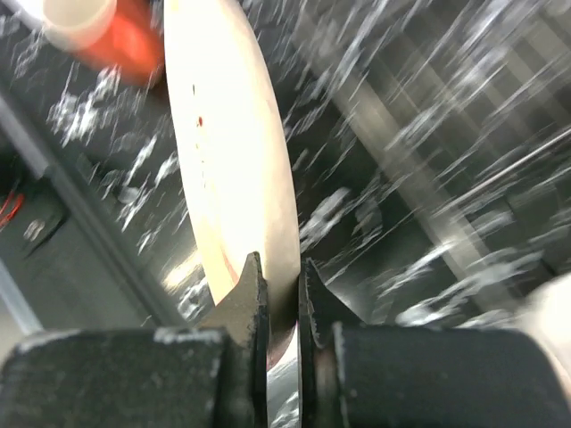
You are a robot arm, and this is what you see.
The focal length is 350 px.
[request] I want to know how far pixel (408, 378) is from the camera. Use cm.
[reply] 3.1 cm.
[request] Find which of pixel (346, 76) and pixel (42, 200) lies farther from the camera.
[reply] Pixel (42, 200).
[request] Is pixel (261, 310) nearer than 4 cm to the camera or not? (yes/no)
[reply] No.
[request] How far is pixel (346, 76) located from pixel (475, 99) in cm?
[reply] 12.4 cm.
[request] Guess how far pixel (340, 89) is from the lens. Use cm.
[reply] 35.3 cm.
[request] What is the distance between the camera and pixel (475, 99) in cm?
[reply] 32.4 cm.
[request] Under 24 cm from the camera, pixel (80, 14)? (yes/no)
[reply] No.
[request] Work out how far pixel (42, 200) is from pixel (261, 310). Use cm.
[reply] 44.3 cm.
